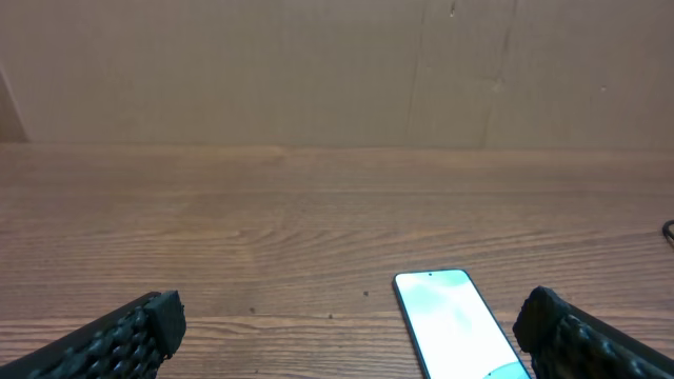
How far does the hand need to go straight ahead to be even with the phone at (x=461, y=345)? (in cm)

12 cm

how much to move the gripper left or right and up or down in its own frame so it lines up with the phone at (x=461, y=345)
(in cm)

10 cm right, 16 cm down

